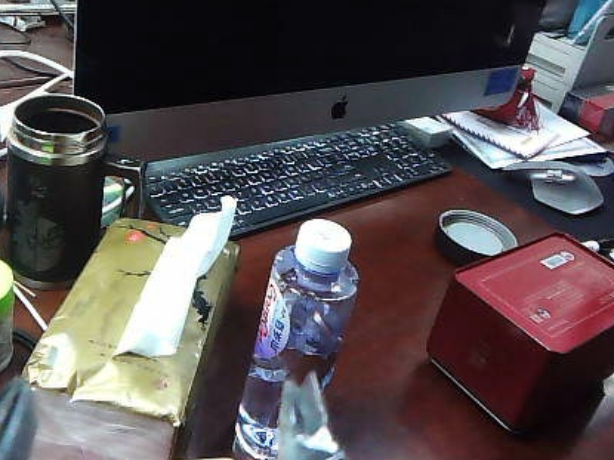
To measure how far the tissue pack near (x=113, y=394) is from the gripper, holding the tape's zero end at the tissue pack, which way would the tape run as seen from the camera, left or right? right
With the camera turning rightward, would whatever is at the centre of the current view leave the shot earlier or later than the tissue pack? later
